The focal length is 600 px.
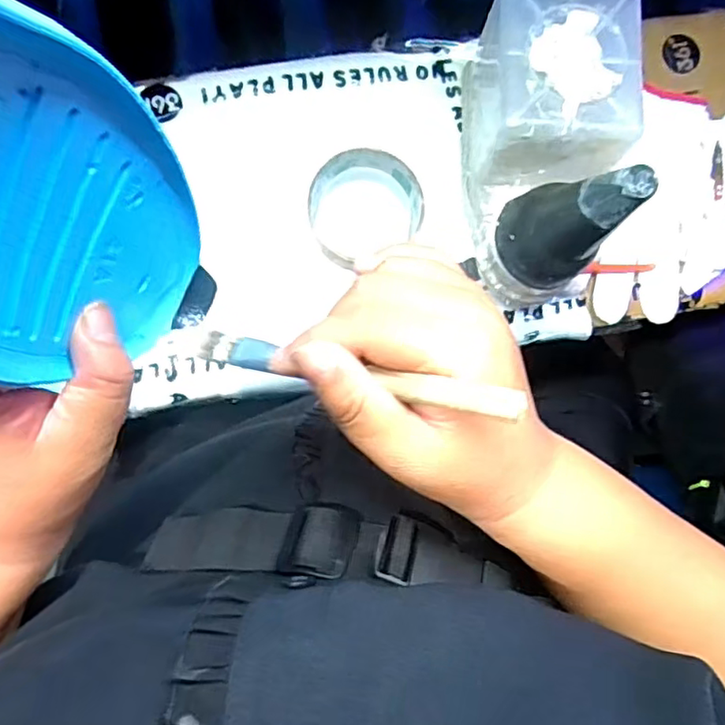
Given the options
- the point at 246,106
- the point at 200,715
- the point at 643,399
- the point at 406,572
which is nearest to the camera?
the point at 200,715

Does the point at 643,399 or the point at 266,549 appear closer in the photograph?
the point at 266,549

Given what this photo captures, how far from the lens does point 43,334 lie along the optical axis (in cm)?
21.5

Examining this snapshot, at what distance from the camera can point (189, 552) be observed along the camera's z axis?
0.278m

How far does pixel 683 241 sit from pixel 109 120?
44.6 centimetres

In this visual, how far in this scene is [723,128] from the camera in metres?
0.512

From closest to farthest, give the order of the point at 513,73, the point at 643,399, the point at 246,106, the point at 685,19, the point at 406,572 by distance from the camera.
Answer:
the point at 406,572 < the point at 513,73 < the point at 246,106 < the point at 685,19 < the point at 643,399

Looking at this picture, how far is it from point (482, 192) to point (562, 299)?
0.362 feet

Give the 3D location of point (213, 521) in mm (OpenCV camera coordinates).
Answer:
(-72, 77, 289)

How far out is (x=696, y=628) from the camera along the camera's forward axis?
9.93 inches

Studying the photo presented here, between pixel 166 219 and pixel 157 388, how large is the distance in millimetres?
237

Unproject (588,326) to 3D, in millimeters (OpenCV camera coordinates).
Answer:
(186, -29, 494)

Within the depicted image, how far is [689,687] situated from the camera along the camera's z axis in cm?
17.9

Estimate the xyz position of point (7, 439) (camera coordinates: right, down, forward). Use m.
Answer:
(-0.126, 0.028, 0.219)

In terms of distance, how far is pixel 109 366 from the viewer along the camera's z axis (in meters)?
0.228

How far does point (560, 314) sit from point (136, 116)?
1.221 feet

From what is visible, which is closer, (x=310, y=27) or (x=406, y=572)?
(x=406, y=572)

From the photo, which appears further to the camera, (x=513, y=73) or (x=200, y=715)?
(x=513, y=73)

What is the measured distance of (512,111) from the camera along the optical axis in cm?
39.2

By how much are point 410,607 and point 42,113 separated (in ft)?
0.621

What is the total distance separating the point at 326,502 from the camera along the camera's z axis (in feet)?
0.940

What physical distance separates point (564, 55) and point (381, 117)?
152mm

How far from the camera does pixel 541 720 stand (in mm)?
173
